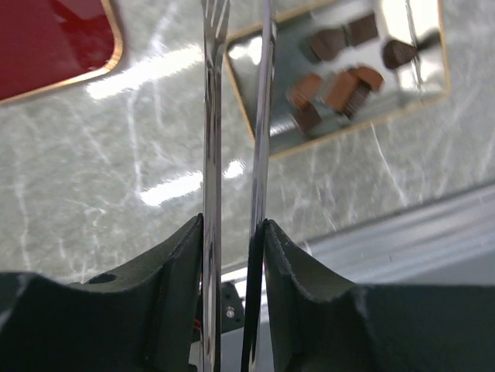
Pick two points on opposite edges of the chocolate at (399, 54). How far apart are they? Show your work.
Real size ≈ 2.7 cm
Edges: (393, 40), (404, 64)
Apparent size = √((404 − 393)² + (64 − 40)²) = 26 px
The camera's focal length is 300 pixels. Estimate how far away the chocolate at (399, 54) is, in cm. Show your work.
Depth = focal length × real size / apparent size = 300 × 2.7 / 26 = 31.2 cm
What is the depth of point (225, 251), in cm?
37.7
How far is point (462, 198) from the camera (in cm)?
37.0
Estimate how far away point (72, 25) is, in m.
0.288
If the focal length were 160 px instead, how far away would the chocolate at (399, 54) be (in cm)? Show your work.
Depth = focal length × real size / apparent size = 160 × 2.7 / 26 = 16.6 cm
